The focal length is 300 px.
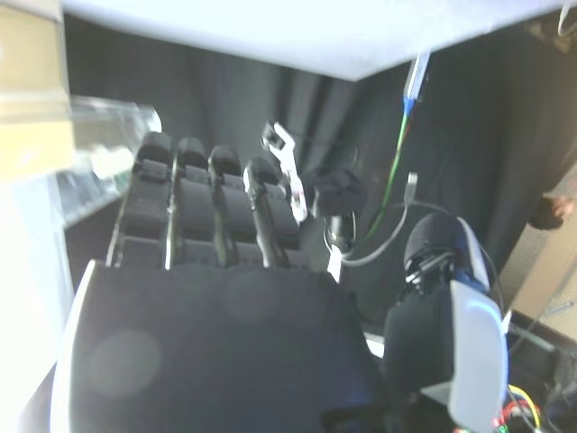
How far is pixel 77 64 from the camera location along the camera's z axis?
0.624 meters

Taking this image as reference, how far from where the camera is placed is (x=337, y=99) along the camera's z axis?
2.433ft

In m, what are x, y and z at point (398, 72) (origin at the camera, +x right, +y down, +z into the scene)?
(0.252, -0.413, 0.741)

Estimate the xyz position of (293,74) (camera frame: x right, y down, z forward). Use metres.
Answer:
(-0.010, -0.386, 0.703)

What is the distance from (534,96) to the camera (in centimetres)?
88.1

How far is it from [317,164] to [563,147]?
84.9 centimetres

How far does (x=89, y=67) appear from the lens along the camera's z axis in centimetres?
63.0

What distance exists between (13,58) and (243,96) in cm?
55.8

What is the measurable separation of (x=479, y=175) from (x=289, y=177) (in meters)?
0.758

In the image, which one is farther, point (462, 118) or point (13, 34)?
point (462, 118)

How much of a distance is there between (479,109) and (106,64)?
0.971 metres

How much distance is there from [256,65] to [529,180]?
0.934 m

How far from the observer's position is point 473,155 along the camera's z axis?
906mm

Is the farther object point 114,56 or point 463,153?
point 463,153

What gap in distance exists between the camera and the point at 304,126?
0.752m

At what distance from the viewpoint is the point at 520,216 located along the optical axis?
1014 mm

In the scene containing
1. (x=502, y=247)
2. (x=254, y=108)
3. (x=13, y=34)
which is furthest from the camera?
(x=502, y=247)

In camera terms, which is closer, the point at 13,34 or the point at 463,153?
the point at 13,34

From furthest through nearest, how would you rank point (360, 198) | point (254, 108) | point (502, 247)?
point (502, 247) → point (254, 108) → point (360, 198)

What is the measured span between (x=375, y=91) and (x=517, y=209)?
662mm

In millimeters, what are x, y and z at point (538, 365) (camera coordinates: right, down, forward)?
(342, 182, 414)

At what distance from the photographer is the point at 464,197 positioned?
948mm

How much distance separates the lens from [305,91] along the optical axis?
722 mm
